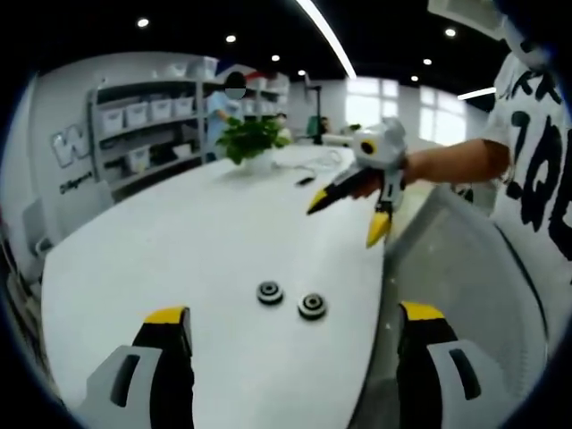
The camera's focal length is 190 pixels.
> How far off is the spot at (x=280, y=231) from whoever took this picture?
Approximately 475 millimetres
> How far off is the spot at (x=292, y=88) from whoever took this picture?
Approximately 4498 millimetres
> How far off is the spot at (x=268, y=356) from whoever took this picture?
Approximately 203 millimetres
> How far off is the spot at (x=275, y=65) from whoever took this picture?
Approximately 3764 millimetres
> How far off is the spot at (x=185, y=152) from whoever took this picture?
Approximately 2268 millimetres
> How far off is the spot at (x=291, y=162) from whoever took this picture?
Approximately 1162 millimetres
